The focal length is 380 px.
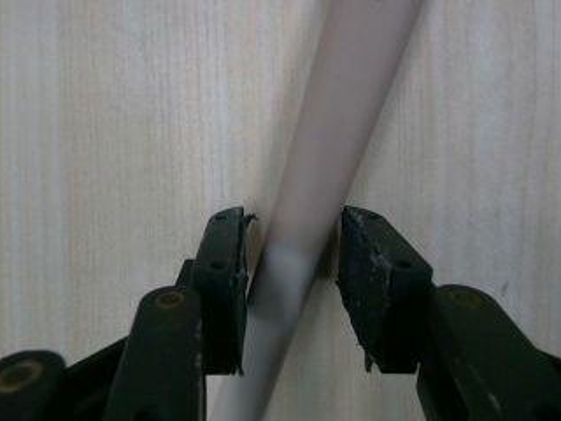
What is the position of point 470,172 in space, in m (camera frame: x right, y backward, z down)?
(0.056, -0.116, -0.011)

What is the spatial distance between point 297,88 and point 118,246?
0.241 feet

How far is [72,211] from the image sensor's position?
0.12m

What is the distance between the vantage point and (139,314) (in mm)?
63

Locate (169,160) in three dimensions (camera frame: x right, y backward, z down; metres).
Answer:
(-0.034, -0.116, -0.015)

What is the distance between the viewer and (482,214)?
4.56 inches

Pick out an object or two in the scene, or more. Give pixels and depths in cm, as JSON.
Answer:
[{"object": "handle", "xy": [330, 132], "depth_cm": 10.3}]

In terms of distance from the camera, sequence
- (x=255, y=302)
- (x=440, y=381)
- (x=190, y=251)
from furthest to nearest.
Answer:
1. (x=190, y=251)
2. (x=255, y=302)
3. (x=440, y=381)

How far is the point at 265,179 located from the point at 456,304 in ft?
0.21

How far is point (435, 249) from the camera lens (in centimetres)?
11.6

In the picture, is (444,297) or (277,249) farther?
(277,249)

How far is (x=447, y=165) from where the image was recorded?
0.379 ft

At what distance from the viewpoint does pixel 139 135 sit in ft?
0.38

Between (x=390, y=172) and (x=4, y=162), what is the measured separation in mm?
120

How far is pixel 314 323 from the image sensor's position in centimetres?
11.8

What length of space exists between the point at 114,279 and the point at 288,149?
6.7 cm

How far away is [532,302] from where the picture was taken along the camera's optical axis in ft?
0.38
